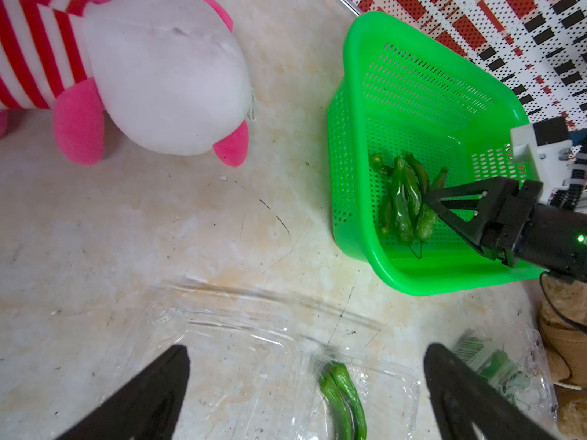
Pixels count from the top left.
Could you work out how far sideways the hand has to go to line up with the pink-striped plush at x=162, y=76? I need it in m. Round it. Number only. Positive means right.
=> -0.09
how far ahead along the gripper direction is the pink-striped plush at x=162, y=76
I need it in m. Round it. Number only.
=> 0.12
